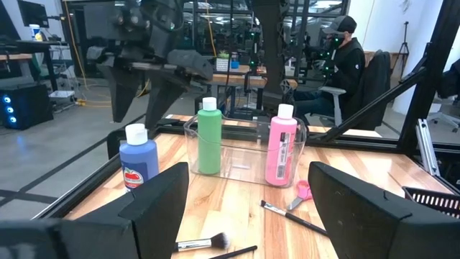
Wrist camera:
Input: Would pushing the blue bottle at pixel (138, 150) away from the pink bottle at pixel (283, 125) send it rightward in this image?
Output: no
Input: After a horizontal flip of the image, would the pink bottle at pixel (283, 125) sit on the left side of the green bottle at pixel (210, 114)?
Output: yes
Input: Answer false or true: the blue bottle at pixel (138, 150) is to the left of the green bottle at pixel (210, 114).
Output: true
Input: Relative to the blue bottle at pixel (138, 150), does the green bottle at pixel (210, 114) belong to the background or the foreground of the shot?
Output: the background
